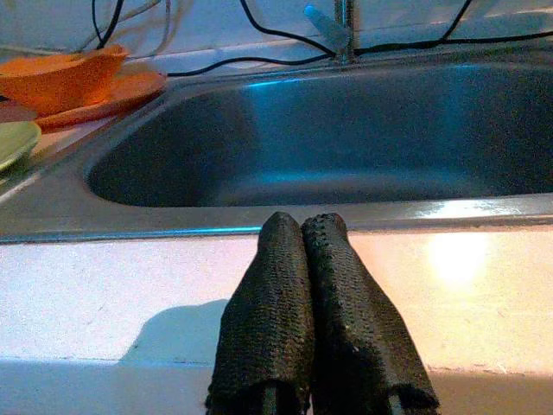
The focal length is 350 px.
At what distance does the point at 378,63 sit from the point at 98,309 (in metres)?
0.458

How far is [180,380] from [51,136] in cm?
34.3

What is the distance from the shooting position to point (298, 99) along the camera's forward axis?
47.9 cm

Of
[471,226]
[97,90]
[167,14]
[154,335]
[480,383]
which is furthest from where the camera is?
[167,14]

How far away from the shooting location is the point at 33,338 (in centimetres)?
11.7

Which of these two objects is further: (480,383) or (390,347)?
(480,383)

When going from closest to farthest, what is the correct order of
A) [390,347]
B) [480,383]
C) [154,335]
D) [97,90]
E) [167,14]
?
[390,347] → [480,383] → [154,335] → [97,90] → [167,14]

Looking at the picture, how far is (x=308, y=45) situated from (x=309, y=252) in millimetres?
507

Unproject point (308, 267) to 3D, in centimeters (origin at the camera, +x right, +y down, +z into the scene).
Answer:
(0.7, 1.5, 7.7)

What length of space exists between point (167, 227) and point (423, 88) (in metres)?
0.404

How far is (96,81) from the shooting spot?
41.9cm

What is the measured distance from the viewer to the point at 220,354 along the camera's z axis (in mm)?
61

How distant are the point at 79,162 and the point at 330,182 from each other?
1.091 feet

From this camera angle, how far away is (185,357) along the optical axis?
0.339ft

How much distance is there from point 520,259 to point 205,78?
19.27 inches

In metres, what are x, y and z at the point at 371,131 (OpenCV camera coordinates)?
(0.130, -0.097, 0.478)

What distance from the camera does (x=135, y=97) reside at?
0.397 metres

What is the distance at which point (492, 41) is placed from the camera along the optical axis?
0.485 m

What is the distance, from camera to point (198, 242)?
151mm

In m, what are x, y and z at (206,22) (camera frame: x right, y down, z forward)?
(-0.113, -0.278, 0.533)

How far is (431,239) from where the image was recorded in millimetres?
134

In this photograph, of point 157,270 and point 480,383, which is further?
point 157,270

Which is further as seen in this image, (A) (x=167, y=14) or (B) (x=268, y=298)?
(A) (x=167, y=14)
